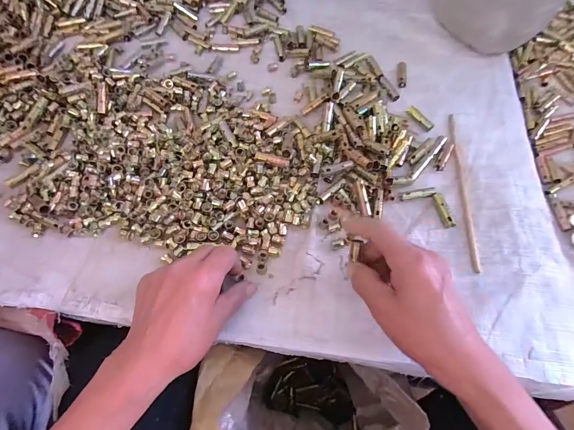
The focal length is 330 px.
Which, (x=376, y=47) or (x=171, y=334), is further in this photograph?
(x=376, y=47)

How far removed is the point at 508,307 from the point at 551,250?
9.6 centimetres

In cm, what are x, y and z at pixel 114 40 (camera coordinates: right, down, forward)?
(-26.6, -26.9, 49.8)

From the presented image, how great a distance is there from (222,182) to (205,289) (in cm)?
13.6

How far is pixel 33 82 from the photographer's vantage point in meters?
0.42

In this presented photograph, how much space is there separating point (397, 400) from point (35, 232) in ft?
1.52

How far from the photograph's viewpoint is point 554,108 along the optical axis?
0.47 meters

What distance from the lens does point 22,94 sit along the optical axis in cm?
42.4

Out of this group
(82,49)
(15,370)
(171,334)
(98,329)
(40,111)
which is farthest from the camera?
(82,49)

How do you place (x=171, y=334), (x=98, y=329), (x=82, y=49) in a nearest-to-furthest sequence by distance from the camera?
(x=171, y=334), (x=98, y=329), (x=82, y=49)

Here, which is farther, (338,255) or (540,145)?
(540,145)

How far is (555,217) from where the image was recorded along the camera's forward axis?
404 mm

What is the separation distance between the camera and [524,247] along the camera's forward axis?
0.35 meters

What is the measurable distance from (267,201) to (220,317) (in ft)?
0.46

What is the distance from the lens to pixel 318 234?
0.37 m

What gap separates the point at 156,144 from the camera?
40.5 cm

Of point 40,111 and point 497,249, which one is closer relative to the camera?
point 497,249

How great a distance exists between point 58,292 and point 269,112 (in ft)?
1.07

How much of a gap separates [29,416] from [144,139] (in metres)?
0.32

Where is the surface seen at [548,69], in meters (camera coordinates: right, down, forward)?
(0.375, -0.210, 0.505)

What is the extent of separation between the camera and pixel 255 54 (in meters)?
0.51

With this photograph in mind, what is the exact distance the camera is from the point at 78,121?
41.6 centimetres

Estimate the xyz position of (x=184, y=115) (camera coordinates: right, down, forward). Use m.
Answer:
(-0.140, -0.135, 0.444)
